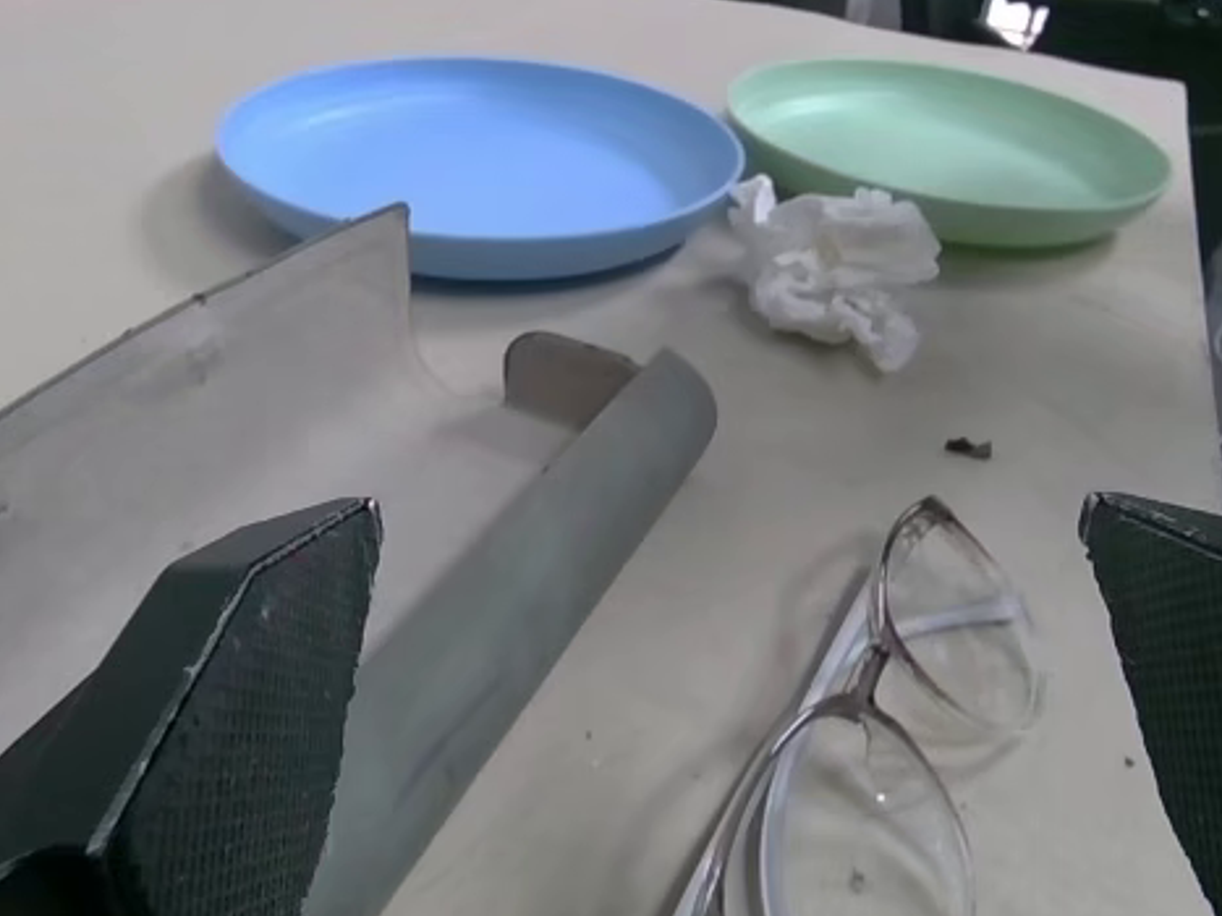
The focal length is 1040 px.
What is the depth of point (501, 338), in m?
0.314
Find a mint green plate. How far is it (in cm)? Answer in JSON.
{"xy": [951, 142], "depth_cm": 49.8}
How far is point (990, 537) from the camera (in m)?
0.254
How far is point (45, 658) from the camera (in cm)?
19.5
